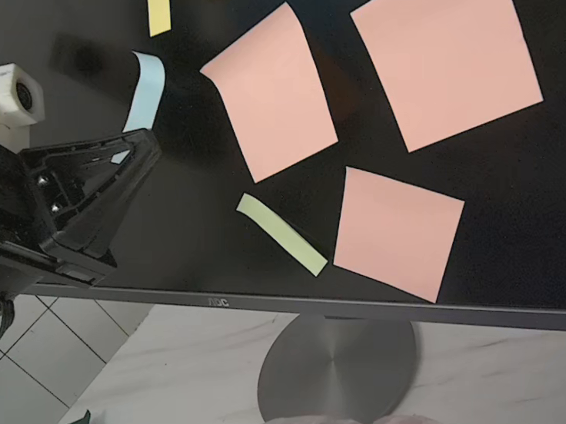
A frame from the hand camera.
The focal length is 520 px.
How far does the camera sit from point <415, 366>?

55.0 centimeters

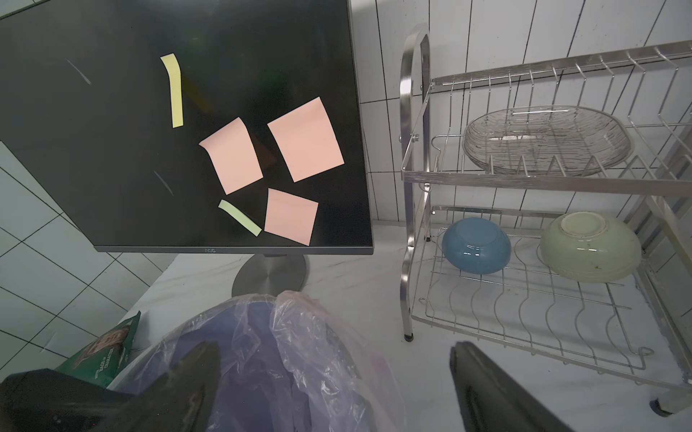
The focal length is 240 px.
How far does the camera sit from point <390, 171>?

58.5 centimeters

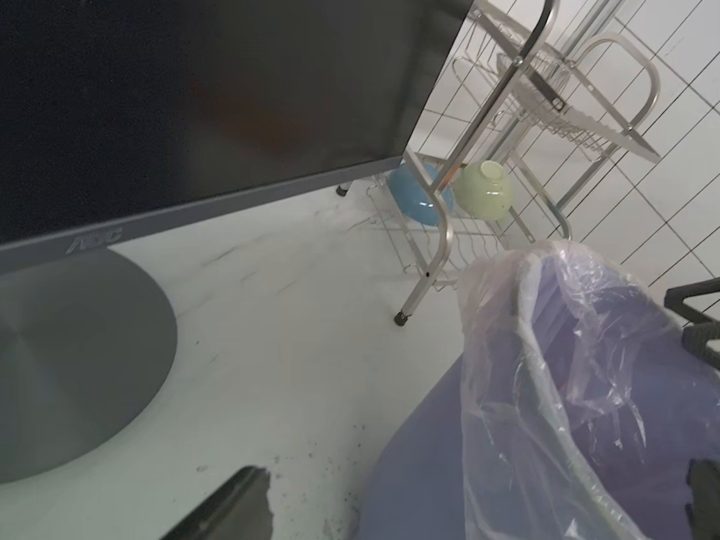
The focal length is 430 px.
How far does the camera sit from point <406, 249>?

69.0 centimeters

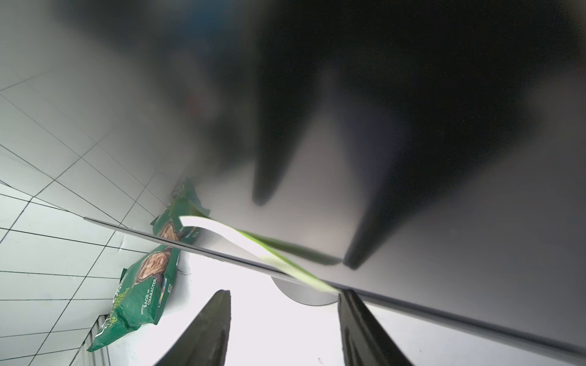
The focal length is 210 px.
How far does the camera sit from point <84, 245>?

51.4 centimeters

